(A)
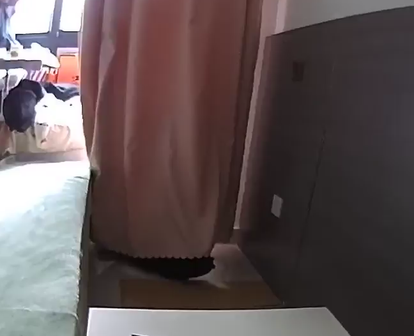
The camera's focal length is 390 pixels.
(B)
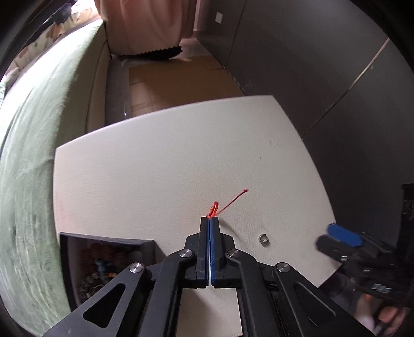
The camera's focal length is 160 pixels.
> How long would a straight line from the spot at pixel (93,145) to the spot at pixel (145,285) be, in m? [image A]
Around 0.7 m.
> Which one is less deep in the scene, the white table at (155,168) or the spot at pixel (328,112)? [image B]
The white table at (155,168).
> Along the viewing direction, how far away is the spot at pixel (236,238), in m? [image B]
Around 0.2 m.
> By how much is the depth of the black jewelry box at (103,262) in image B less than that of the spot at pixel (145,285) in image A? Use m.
1.5 m.
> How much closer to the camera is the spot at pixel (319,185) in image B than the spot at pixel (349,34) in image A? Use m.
1.1 m.
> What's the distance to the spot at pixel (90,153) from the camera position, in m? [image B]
Around 0.2 m.
